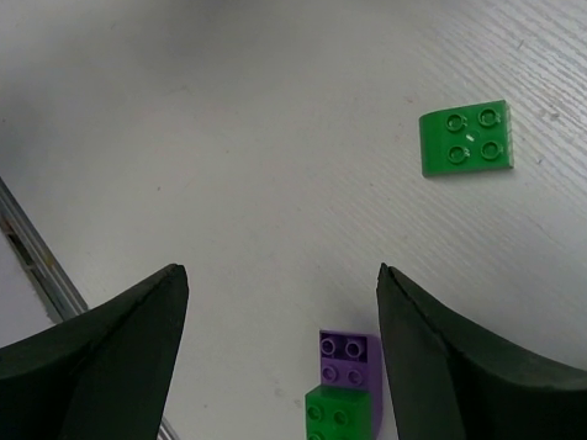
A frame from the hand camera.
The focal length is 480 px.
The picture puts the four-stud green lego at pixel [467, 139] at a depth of 23.7 cm.
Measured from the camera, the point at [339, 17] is 29.5 cm away.
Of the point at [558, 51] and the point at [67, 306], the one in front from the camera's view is the point at [558, 51].
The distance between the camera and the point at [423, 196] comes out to 27.0 cm.
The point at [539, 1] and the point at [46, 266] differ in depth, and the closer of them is the point at [539, 1].
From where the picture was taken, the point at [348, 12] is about 29.2 cm away.
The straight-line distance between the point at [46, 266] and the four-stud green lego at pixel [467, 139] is 40.0 cm.
